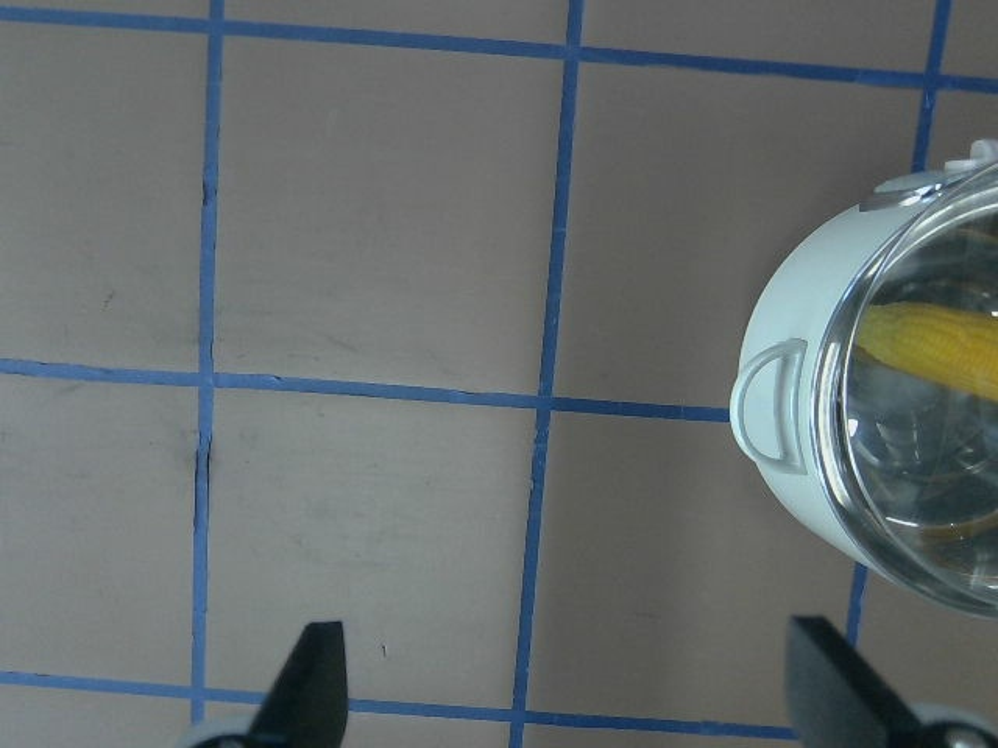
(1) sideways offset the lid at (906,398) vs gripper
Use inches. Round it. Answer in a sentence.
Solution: The lateral offset of the lid at (906,398) from the gripper fingertips is 10 inches to the right.
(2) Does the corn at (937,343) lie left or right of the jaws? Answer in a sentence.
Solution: Aligning the TCP with the corn at (937,343) requires a shift to the right.
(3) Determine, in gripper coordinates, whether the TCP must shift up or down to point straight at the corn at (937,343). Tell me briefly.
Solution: Shift up.
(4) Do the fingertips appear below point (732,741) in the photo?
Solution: No.
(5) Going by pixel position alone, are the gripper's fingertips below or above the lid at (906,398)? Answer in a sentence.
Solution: The gripper's fingertips appear below the lid at (906,398) in the frame.
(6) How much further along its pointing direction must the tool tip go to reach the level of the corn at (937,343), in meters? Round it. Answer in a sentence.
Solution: The forward offset of the corn at (937,343) from the gripper's fingertips along the gripper's pointing direction is 0.26 meters.
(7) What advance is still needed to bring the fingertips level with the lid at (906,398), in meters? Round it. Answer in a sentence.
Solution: Along the tool axis, the lid at (906,398) sits beyond the tool tip by 0.31 meters.
